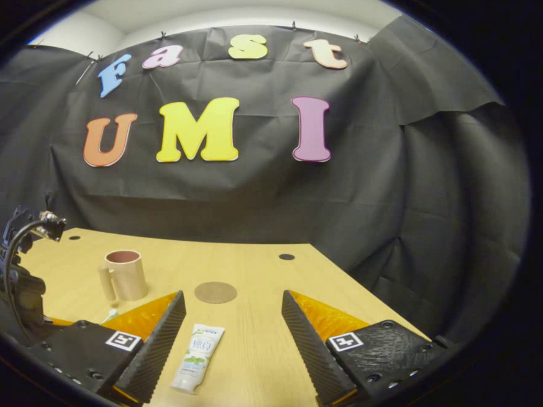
How far off is the spot at x=235, y=150 from whoever took this picture? Give it in mm.

720

What's the depth to the spot at x=177, y=62? Give it in mm.

665

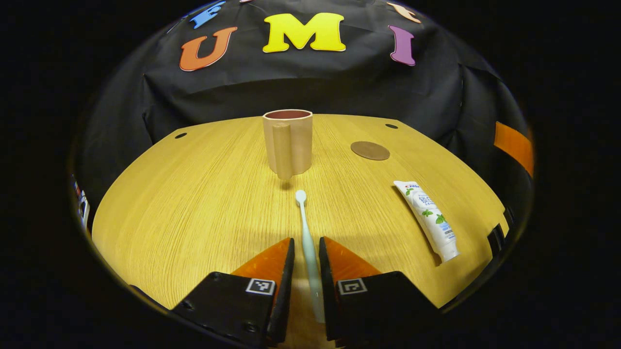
How far off is the spot at x=189, y=230 from whoever took this picture? Give it in mm.

146

What's the depth to the spot at x=362, y=140? Give it in mm.

374

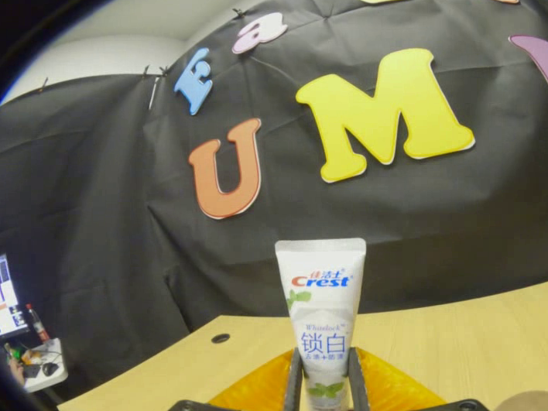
How far off is the toothpaste tube at pixel x=320, y=310 from whoever took this picture? Give it in mm.

97

What's the depth to the spot at x=180, y=382? Give it in mm.

364

